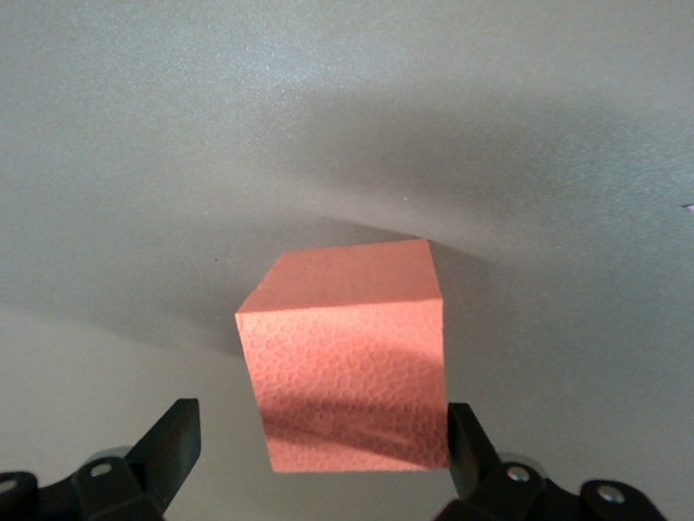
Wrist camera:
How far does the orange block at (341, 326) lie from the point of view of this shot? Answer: roughly 11.9 cm
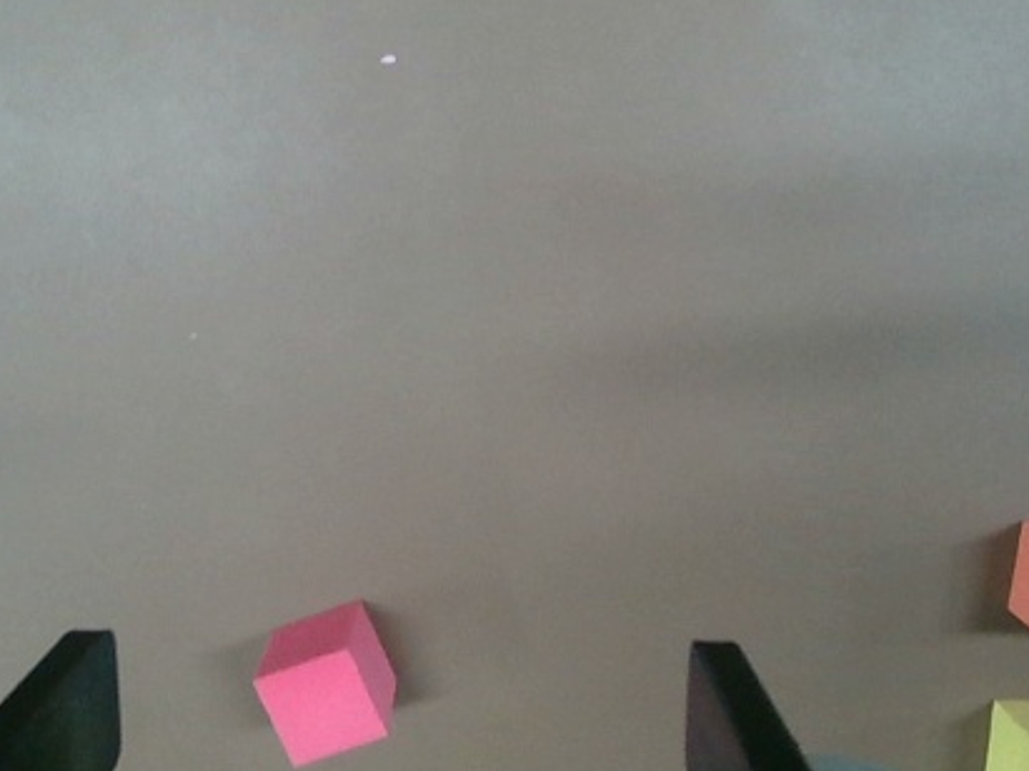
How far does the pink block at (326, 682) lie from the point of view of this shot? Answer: roughly 55.1 cm
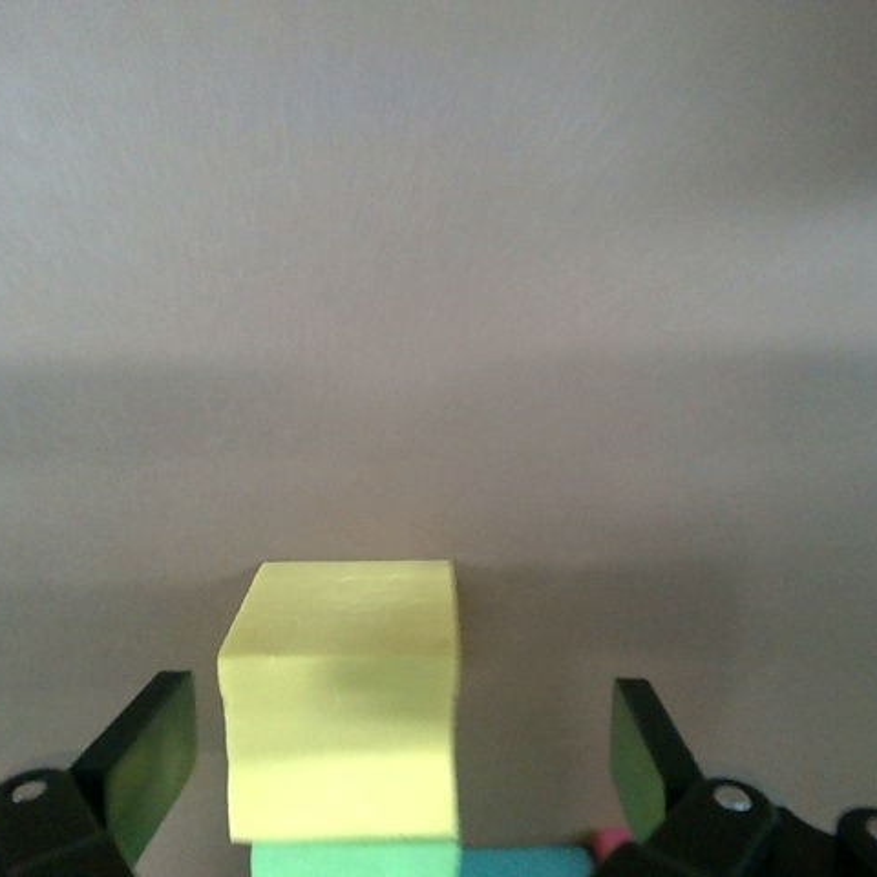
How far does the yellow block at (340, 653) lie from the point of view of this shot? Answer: roughly 18.3 cm
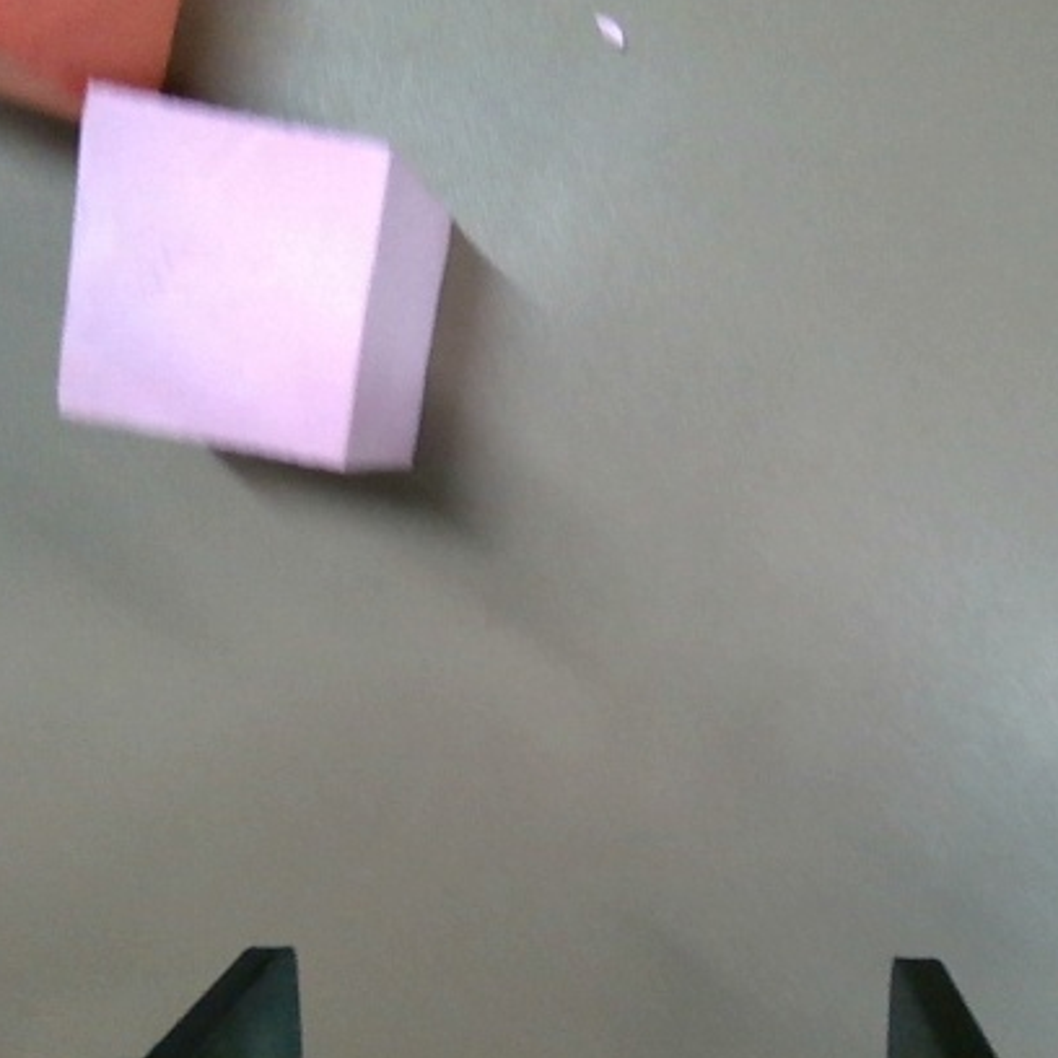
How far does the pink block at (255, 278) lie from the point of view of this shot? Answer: roughly 19.9 cm
